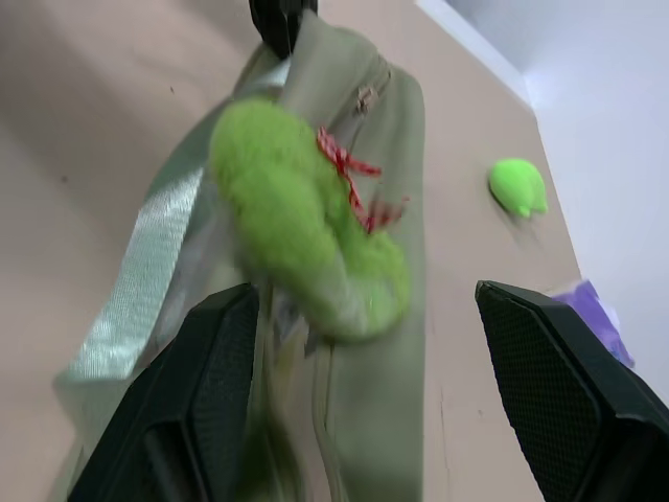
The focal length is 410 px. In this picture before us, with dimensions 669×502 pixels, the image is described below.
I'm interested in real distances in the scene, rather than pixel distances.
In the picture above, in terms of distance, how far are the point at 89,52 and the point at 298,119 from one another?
24.8cm

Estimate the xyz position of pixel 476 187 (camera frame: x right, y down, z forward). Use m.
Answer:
(0.186, -0.081, 0.521)

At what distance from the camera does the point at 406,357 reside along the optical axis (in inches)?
5.04

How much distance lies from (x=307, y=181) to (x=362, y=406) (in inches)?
2.56

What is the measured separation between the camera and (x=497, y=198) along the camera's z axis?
55.1 centimetres

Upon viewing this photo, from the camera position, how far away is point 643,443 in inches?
2.27

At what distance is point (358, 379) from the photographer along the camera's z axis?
0.121 meters

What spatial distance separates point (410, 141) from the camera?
17.9cm

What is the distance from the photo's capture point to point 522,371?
8.3 cm

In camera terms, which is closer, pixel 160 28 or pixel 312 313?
pixel 312 313

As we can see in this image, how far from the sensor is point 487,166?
578 mm

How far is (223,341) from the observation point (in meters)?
0.076

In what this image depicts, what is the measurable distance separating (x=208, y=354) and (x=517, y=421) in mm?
65

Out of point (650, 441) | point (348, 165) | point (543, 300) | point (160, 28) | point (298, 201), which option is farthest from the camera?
point (160, 28)

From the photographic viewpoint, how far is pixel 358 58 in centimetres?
17.4

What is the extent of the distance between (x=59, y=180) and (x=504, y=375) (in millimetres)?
249

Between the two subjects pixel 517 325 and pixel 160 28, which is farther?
pixel 160 28

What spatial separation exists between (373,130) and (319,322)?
0.096m

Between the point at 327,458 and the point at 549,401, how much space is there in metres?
0.061

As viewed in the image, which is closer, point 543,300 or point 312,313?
point 543,300

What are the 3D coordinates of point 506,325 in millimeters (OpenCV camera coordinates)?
(39, 16, 89)

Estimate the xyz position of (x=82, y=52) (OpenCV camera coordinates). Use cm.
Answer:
(-16.8, -13.5, 27.7)

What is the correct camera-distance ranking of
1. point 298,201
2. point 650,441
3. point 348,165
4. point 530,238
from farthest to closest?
point 530,238 → point 348,165 → point 298,201 → point 650,441
